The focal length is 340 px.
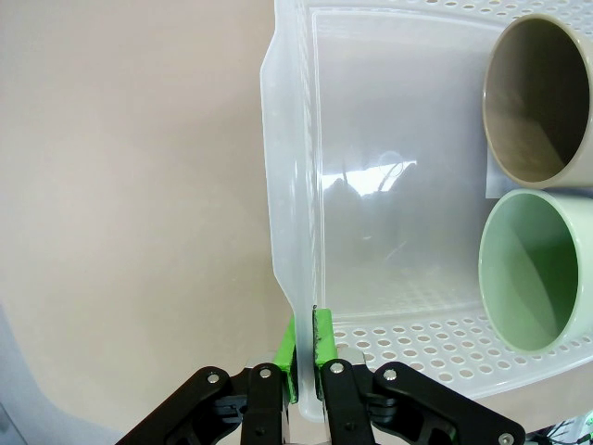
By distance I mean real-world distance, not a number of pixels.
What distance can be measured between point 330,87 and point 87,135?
0.576 feet

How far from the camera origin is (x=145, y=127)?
20.9 cm

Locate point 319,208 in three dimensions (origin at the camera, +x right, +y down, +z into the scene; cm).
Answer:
(1.9, -1.4, 21.3)

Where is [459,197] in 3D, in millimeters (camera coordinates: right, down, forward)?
(113, -21, 203)

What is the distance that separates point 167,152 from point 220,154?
0.122 feet

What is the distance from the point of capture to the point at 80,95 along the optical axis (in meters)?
0.203

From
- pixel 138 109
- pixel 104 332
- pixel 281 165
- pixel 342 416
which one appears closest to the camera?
pixel 342 416

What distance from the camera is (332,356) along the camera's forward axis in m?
0.106

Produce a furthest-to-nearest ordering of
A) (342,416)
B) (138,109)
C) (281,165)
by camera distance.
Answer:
1. (138,109)
2. (281,165)
3. (342,416)

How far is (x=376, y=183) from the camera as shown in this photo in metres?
0.206

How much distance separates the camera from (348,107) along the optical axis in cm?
19.6

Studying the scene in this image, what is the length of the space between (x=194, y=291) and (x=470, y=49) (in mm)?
255

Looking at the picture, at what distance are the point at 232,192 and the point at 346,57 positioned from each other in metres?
0.113

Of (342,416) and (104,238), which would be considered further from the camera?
(104,238)

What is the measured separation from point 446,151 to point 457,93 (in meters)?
0.040

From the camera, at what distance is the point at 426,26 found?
0.175m

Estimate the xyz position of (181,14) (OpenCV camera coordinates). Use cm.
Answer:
(-7.4, -14.8, 19.0)

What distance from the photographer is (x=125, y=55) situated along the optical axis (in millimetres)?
197

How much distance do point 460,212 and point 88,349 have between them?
0.324 meters

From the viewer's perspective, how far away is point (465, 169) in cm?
20.0

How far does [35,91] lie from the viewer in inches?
7.97

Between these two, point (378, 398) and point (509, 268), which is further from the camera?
point (509, 268)

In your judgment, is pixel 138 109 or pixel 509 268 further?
pixel 138 109
